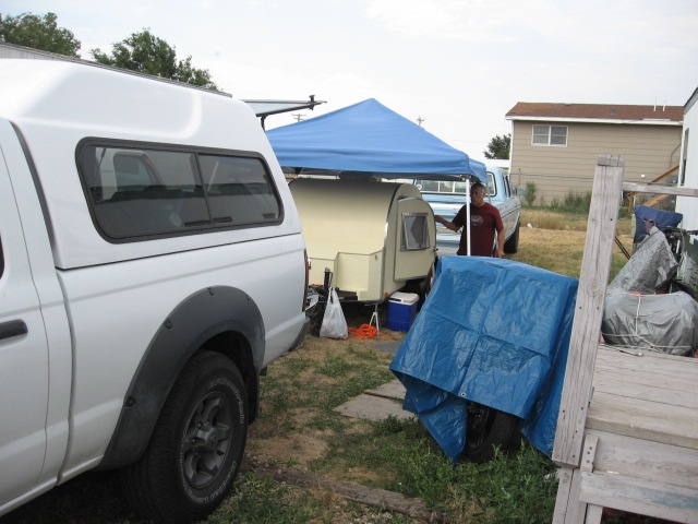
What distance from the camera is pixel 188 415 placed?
319 cm

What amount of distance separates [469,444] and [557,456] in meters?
1.36

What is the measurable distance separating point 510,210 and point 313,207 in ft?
22.4

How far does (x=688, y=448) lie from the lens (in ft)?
9.70

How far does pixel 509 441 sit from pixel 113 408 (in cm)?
248

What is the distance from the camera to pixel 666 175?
23.9 metres

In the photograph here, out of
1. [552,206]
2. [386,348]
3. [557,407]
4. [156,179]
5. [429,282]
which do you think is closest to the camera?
[156,179]

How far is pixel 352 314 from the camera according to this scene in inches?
341

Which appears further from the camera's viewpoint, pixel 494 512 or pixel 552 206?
pixel 552 206

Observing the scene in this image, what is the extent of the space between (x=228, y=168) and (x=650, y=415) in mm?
2593

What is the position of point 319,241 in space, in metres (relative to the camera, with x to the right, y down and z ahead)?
(-0.35, -0.24, 7.84)

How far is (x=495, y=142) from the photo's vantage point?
60.0 m

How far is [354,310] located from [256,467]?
479cm

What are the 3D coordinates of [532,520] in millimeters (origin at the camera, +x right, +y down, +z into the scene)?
(945, 1327, 3445)

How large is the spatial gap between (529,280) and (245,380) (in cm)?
186

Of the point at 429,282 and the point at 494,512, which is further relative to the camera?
the point at 429,282

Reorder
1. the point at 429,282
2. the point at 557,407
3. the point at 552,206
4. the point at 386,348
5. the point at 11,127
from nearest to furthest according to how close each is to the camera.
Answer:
the point at 11,127, the point at 557,407, the point at 386,348, the point at 429,282, the point at 552,206

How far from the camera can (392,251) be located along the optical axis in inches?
312

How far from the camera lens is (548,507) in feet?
11.7

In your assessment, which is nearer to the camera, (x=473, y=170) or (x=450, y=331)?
(x=450, y=331)

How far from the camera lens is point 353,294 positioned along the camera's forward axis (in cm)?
764

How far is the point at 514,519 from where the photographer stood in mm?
3516

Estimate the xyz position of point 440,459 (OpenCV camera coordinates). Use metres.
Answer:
(0.57, 1.24, 4.22)
